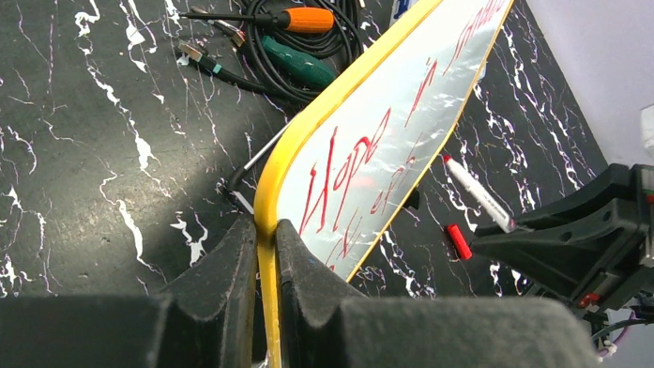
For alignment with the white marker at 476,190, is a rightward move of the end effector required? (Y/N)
Y
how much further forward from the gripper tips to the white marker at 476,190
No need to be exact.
11 cm
